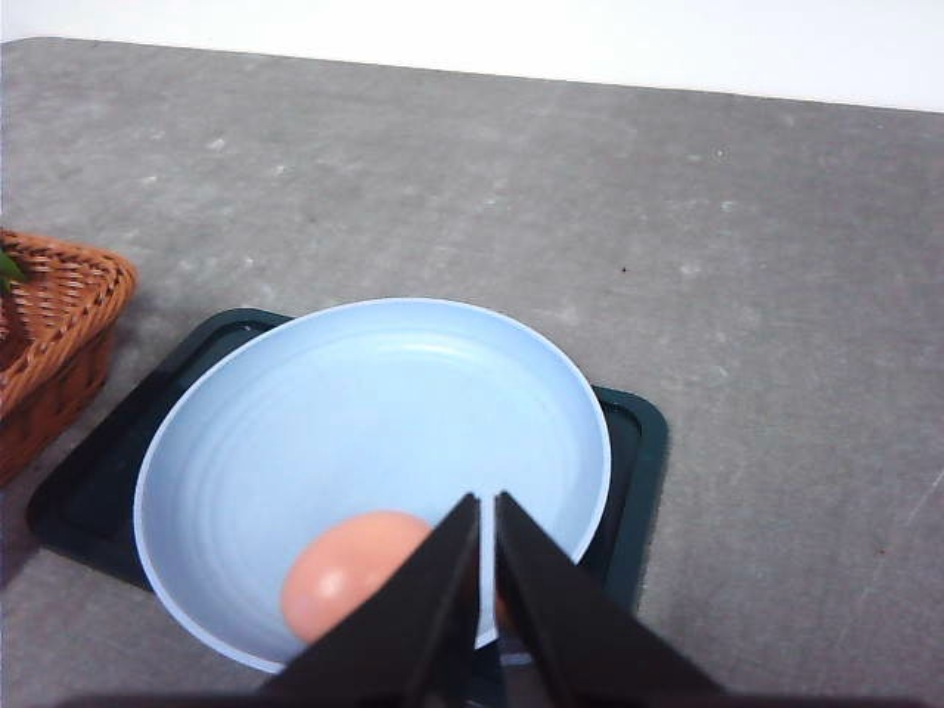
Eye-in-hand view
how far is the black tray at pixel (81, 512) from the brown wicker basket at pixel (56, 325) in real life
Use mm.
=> 85
